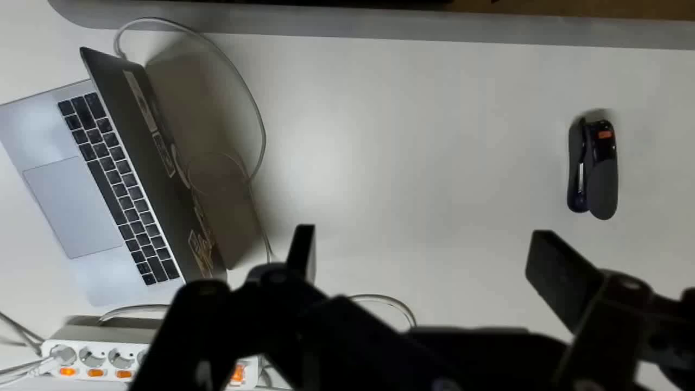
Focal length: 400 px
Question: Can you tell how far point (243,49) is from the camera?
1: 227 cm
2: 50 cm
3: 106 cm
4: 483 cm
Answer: 2

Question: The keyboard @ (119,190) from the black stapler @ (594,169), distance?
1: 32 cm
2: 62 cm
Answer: 2

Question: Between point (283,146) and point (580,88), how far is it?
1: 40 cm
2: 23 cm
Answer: 1

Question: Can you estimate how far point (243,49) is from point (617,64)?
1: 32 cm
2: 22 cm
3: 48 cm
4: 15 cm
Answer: 3

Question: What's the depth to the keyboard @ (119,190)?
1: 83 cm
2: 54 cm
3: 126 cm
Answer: 2

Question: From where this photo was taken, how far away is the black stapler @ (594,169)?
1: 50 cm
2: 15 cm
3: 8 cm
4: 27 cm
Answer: 1

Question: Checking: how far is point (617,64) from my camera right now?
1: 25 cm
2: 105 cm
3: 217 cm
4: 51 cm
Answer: 4

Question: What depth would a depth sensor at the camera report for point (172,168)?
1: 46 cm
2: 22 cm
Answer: 1

